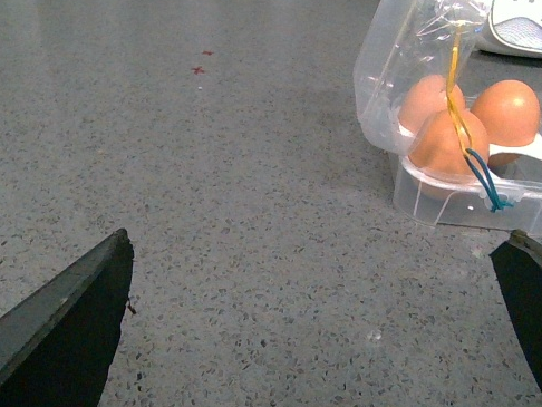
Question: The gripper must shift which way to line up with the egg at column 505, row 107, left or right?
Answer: Right, I think.

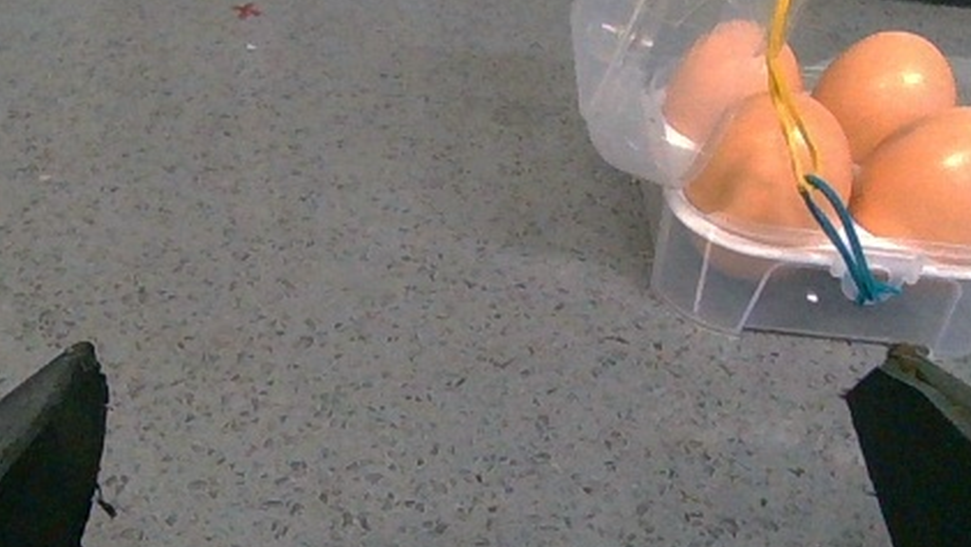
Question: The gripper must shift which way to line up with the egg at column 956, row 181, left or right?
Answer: Right, I think.

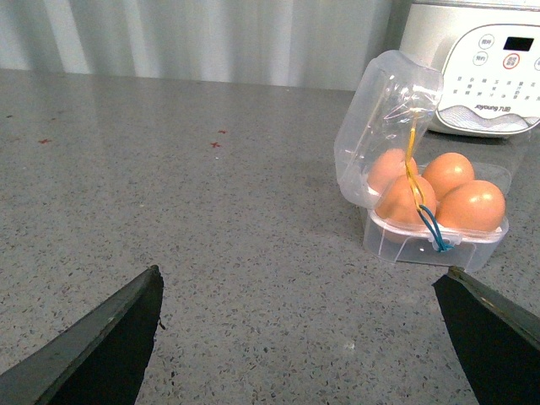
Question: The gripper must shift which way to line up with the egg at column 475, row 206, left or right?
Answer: Right, I think.

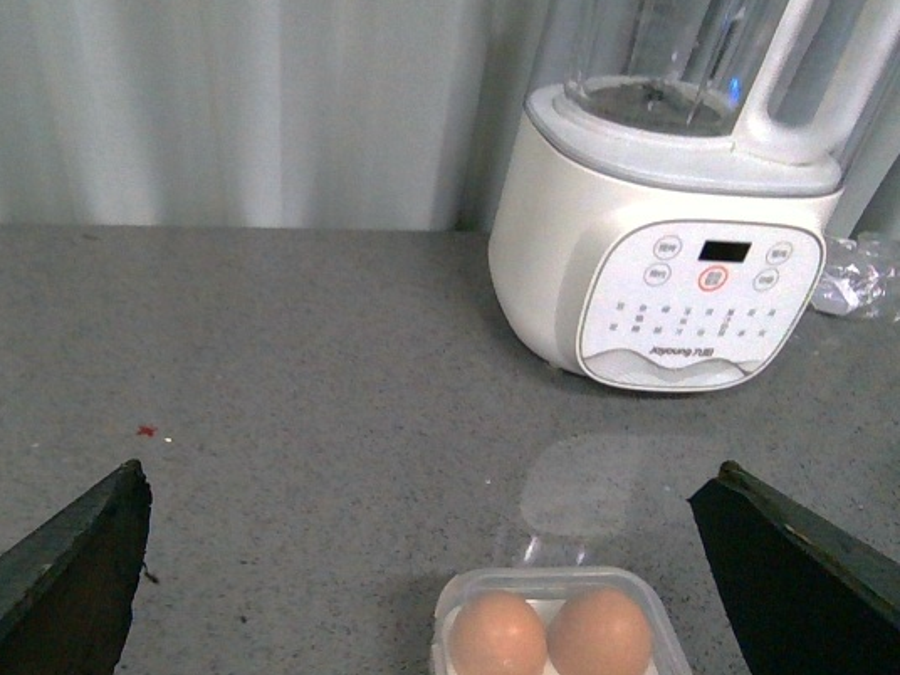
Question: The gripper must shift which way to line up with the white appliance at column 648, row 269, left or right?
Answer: Right, I think.

